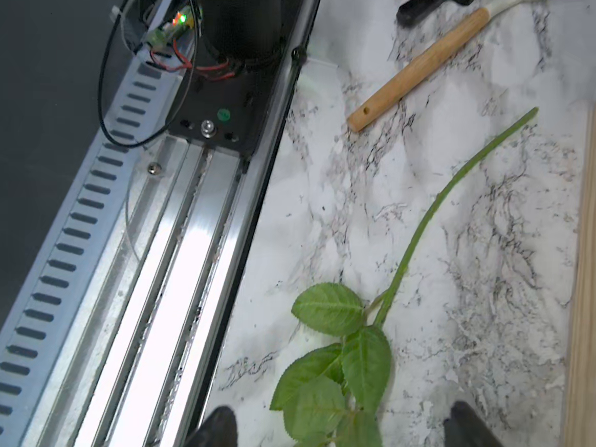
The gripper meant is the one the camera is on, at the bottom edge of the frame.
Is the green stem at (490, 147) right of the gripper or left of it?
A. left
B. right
B.
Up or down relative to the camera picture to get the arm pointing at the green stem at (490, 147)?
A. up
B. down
A.
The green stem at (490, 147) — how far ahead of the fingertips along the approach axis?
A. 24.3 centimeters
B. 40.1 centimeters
A.
